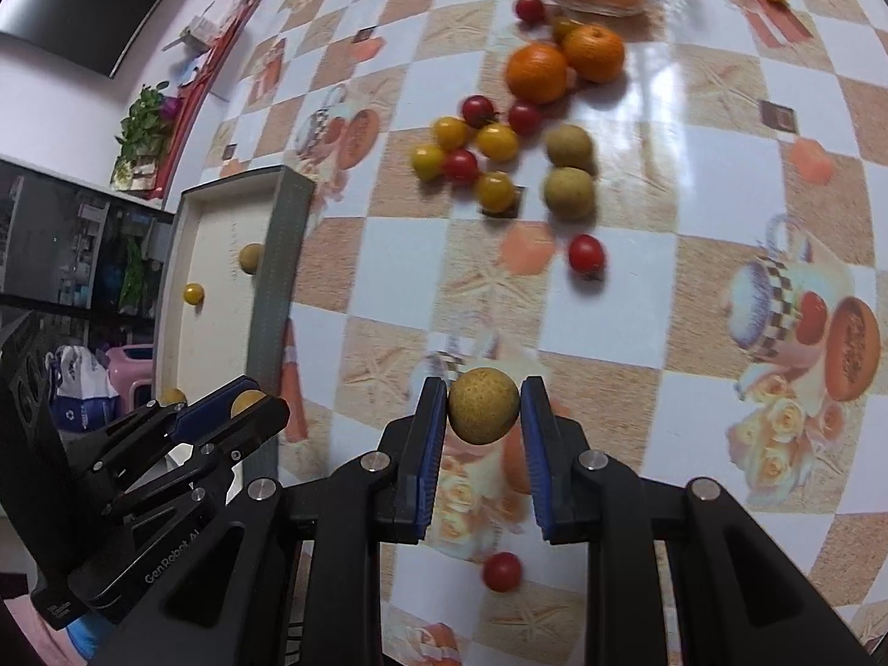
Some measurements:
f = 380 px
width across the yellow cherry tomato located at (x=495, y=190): 2.1 cm
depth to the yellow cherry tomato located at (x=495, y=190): 19.1 cm
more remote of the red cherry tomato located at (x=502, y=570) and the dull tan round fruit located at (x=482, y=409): the red cherry tomato
